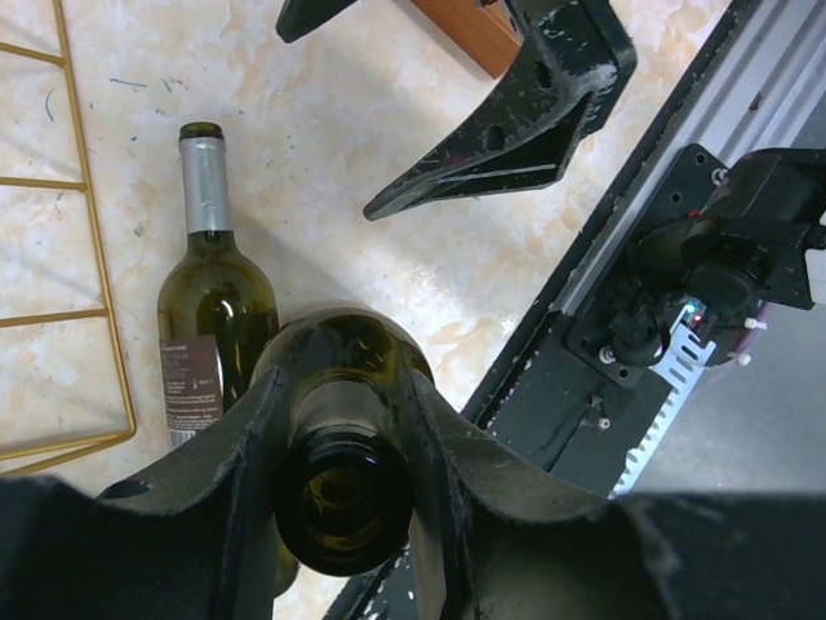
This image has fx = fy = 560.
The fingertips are 25.3 centimeters off the table.
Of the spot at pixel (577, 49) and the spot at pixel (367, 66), the spot at pixel (577, 49) is higher.
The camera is 40.0 centimeters above the table.
